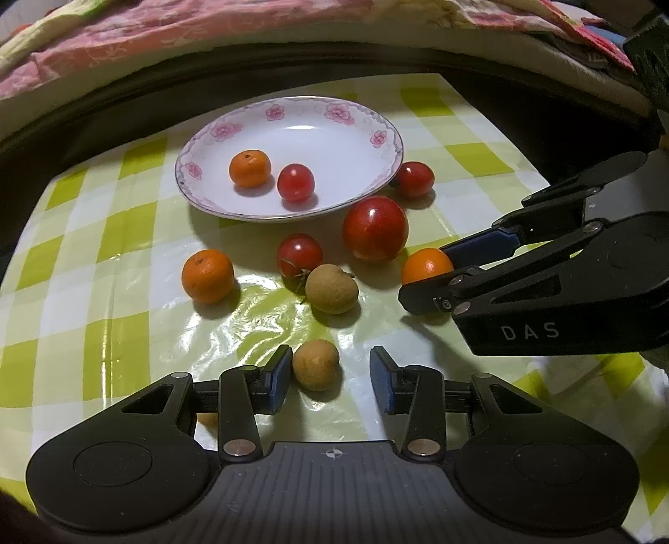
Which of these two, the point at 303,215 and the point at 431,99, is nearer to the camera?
the point at 303,215

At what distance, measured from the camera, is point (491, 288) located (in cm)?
10.4

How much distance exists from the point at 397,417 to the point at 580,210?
13.6 centimetres

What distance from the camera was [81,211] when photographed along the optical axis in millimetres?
229

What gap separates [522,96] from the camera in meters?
0.361

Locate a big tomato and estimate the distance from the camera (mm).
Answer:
(375, 228), 176 mm

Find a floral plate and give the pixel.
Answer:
[378,125]

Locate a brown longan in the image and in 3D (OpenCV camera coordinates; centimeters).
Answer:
(316, 365), at (-0.9, 4.0, 14.7)

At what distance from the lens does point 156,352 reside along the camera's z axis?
0.162 m

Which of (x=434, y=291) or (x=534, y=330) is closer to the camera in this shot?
(x=534, y=330)

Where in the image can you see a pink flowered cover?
(125, 37)

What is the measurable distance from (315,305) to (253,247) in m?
0.069

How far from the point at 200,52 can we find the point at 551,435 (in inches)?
15.81

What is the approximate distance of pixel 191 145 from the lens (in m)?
0.230

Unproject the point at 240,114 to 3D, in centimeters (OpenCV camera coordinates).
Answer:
(-9.2, -16.4, 26.3)

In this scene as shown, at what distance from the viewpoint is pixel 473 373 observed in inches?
6.36

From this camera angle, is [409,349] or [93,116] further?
[93,116]

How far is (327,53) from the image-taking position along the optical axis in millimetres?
288

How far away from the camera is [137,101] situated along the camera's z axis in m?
0.258

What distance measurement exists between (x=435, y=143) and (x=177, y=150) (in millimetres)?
266

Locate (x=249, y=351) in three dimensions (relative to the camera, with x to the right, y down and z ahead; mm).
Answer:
(-48, 38, 168)

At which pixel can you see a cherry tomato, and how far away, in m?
(295, 183), 0.205 m
